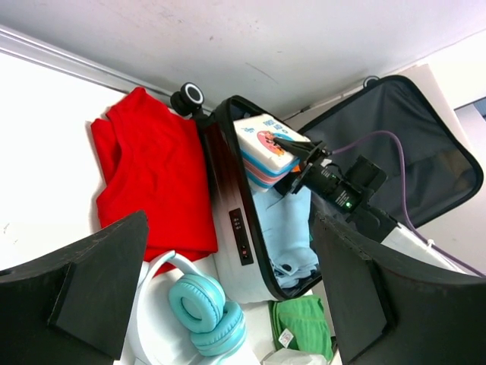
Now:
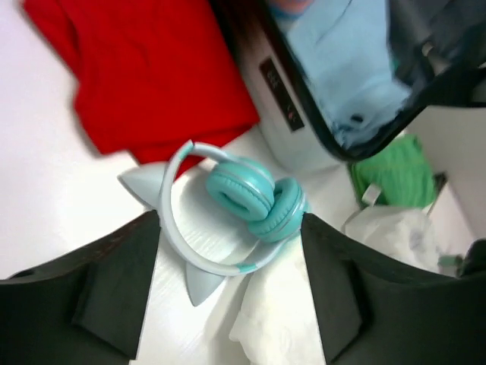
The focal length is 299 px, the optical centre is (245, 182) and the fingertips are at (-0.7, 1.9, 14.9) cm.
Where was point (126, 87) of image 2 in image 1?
[137, 198]
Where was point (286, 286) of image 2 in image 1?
out of view
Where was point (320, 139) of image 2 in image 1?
[262, 275]
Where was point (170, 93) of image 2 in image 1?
[164, 212]
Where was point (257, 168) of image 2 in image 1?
[216, 285]
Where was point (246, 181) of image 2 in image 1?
[208, 292]
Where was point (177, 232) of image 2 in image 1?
[136, 328]
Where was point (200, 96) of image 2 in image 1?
[183, 220]
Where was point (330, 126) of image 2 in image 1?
[271, 266]
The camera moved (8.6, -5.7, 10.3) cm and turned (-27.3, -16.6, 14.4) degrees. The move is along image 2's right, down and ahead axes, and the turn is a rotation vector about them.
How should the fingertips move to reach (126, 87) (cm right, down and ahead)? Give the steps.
Same point in image 1: (137, 198)
Lens distortion: small
With the camera's turn undone = (137, 198) rotated by (27.3, 16.6, -14.4) degrees = (213, 69)
Shift in x = 213 - 126 = 87 px
Pixels from centre = 213 - 245 = -32 px
Depth = (focal length × move right - pixels from centre × move ahead) / shift = (299 × 8.6 - (-32) × 10.3) / 87 = (2571.4 - (-329.6)) / 87 = 2901 / 87 = 33.3 cm
Right of the camera ≈ -13.4 cm
Down from the camera ≈ -10.8 cm
Offset = (right, down, depth) - fingertips = (-13.4, -10.8, 33.3) - (-0.7, 1.9, 14.9) = (-12.7, -12.7, 18.4) cm
If I closed now, would that point be between the fingertips? no
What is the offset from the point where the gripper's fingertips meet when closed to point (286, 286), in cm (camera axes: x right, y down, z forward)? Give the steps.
Same point in image 1: out of view, so can't triangulate
Estimated depth ≈ 37.4 cm
Right of the camera = (x - centre x) × depth / focal length = (286 - 245) × 37.4 / 299 = 5.1 cm
Down from the camera = (y - centre y) × depth / focal length = (286 - 182) × 37.4 / 299 = 13.0 cm
Offset = (right, down, depth) - fingertips = (5.1, 13.0, 37.4) - (-0.7, 1.9, 14.9) = (5.8, 11.1, 22.5) cm
If I closed now, would that point be between the fingertips? no
